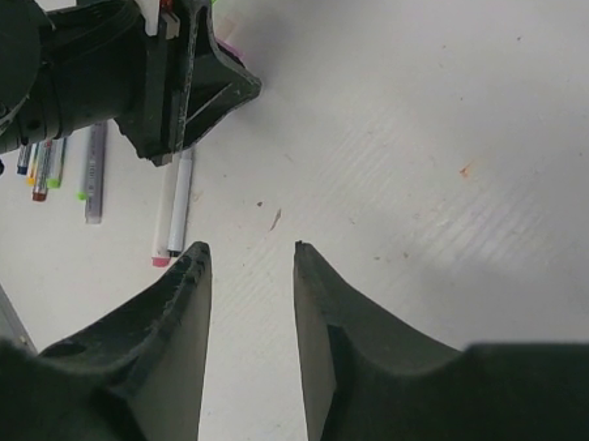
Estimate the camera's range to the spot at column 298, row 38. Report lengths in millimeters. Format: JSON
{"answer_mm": 335}
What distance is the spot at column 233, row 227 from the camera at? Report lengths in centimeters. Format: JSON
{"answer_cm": 34.6}
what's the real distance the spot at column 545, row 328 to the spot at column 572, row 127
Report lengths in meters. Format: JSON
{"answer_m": 0.101}
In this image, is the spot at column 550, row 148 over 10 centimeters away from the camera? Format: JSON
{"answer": true}
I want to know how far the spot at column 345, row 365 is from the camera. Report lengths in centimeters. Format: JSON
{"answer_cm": 6.9}
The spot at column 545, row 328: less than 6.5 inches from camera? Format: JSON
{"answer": false}
